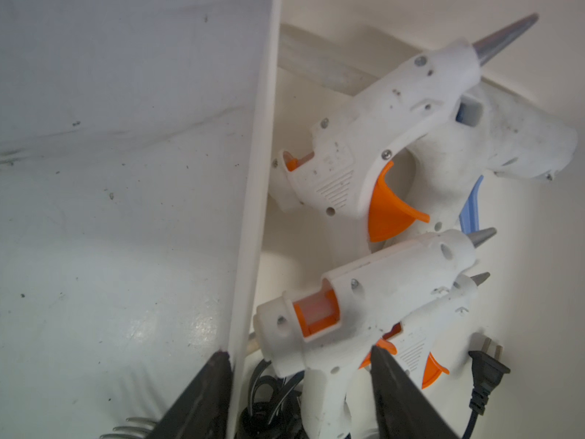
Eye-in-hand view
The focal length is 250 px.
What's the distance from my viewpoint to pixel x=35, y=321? approximately 124 millimeters
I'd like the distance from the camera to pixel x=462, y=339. approximately 223 millimeters
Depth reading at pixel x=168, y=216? approximately 135 millimeters
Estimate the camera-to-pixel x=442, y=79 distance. approximately 99 millimeters
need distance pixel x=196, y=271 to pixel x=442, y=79 approximately 149 millimeters
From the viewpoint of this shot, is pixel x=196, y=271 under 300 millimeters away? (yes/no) yes
